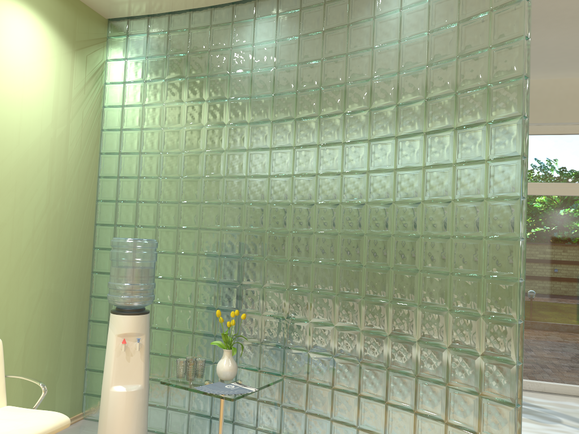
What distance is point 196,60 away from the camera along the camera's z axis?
3979 mm

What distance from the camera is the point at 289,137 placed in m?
3.56

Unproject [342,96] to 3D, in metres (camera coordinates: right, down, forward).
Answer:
(0.35, -0.80, 3.34)

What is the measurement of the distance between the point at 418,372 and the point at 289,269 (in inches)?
43.3

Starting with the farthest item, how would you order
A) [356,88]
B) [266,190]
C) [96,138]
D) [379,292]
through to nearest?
[96,138] → [266,190] → [356,88] → [379,292]

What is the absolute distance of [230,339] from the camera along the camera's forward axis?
10.8ft

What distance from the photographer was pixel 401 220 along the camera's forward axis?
299cm

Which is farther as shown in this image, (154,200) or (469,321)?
(154,200)

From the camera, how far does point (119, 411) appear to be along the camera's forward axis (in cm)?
317

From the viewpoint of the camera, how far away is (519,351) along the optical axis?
2.42 metres

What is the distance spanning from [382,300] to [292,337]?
74 cm

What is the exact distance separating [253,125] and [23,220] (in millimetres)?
1738

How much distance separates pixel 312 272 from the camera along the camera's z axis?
11.1 feet

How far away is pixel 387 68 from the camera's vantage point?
3132 mm

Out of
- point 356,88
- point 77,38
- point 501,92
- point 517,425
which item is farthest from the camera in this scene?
point 77,38

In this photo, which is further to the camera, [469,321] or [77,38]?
[77,38]

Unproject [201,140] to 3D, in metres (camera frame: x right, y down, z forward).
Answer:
(-0.69, -0.59, 3.91)

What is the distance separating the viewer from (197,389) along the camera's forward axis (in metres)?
3.03

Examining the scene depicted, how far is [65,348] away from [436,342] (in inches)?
111

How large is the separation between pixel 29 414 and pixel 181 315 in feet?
4.22

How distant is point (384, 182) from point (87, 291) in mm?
2621

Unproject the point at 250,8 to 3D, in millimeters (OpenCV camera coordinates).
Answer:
(-298, -1580, 3803)

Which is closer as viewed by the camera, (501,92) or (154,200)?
(501,92)
